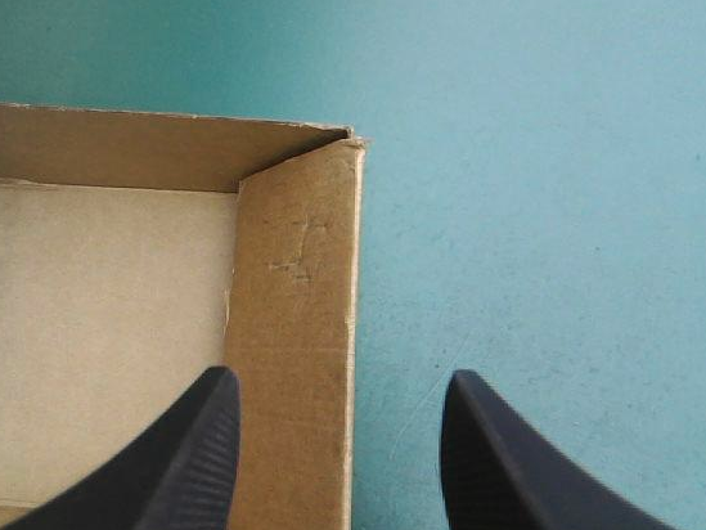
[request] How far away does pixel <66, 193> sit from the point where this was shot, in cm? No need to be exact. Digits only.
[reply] 36
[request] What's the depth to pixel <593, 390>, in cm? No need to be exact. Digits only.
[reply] 36
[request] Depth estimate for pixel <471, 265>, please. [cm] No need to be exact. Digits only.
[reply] 37
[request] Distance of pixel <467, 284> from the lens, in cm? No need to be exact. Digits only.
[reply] 37
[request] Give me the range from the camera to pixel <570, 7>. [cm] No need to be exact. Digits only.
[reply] 40
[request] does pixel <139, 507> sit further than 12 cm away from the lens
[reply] No
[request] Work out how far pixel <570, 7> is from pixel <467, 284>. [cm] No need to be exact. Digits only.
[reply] 19
